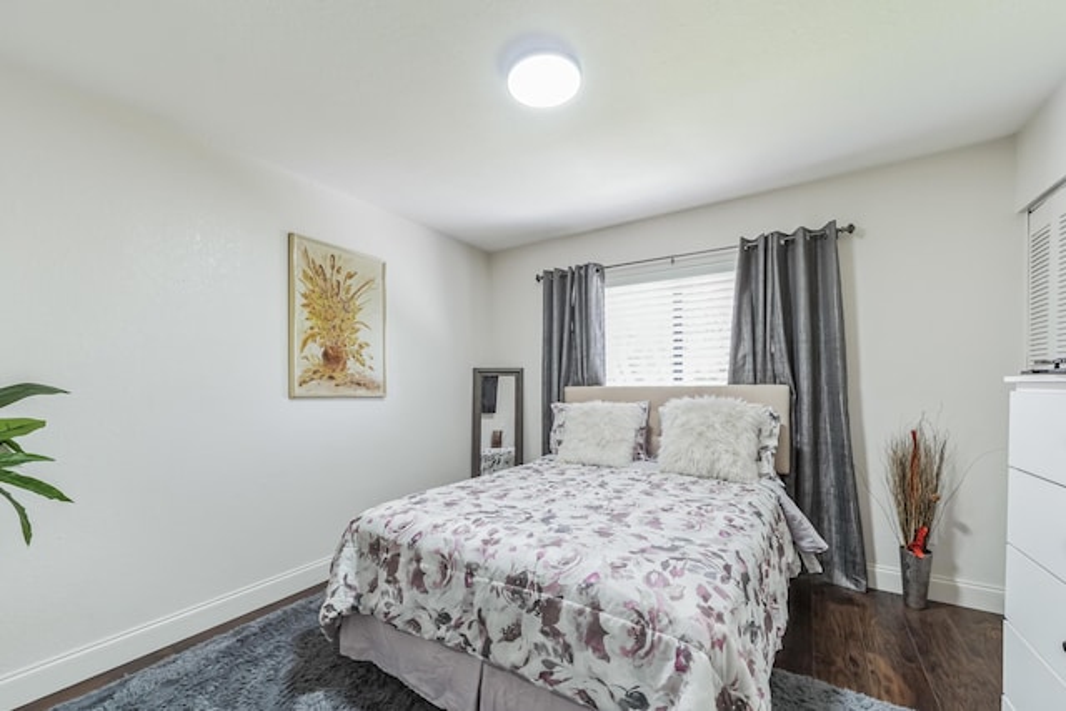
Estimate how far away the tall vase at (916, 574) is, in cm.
234.2
